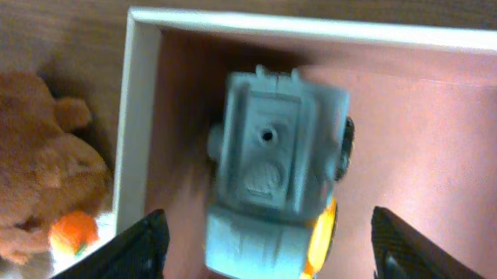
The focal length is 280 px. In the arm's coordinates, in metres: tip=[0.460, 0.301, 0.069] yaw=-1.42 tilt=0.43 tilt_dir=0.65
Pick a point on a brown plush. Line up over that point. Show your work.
Brown plush: at (49, 175)
Going straight down, the gripper lands at: (263, 221)
Offset right in the image ≈ -0.123 m
Offset up in the image ≈ 0.003 m
Image right, in the arm's axes = (cos(yaw), sin(yaw)) = (cos(-1.42), sin(-1.42)) = (0.150, -0.989)
Image up, in the arm's axes = (-sin(yaw), cos(yaw)) = (0.989, 0.150)
Move = offset right · image right + offset up · image up = -0.123 · (0.150, -0.989) + 0.003 · (0.989, 0.150) = (-0.015, 0.122) m
New position = tip + move = (0.460, 0.301) + (-0.015, 0.122) = (0.445, 0.423) m
Length of the move = √((-0.015)² + 0.122²) = 0.123 m
Already lined up (within 0.02 m)? 0.123 ≥ 0.02, so no
